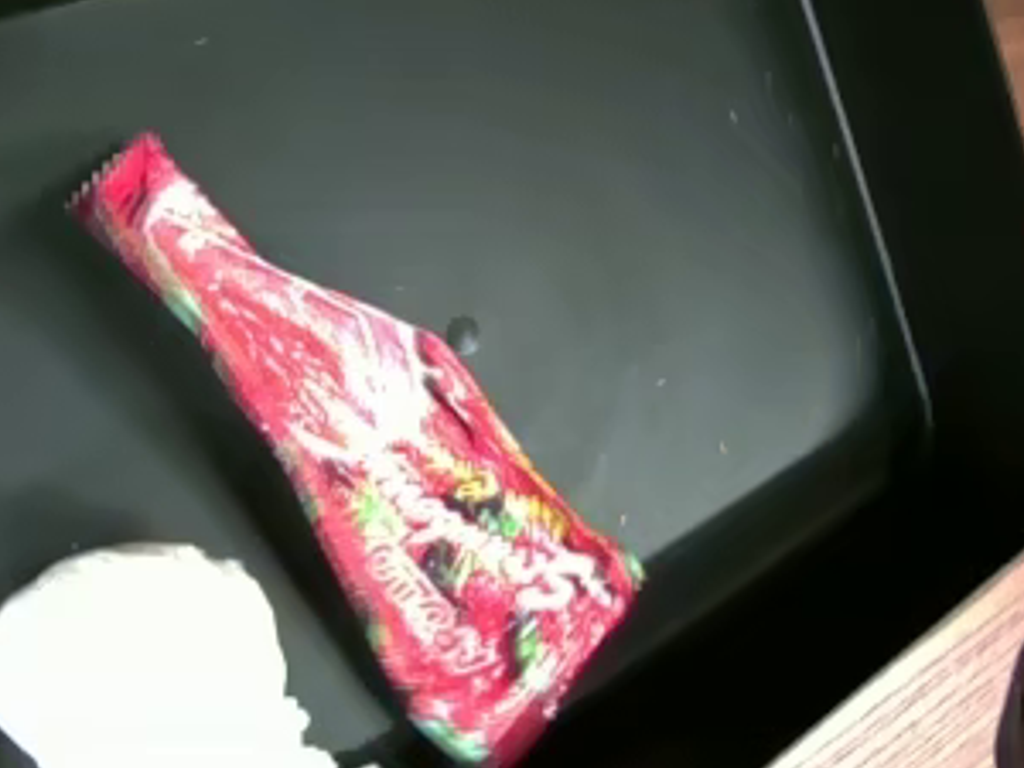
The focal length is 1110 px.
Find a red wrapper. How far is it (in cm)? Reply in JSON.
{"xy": [486, 581], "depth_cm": 20.2}
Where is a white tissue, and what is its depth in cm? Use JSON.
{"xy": [121, 667], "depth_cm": 16.8}
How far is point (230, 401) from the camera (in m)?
0.204
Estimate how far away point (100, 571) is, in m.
0.171
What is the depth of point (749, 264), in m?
0.268
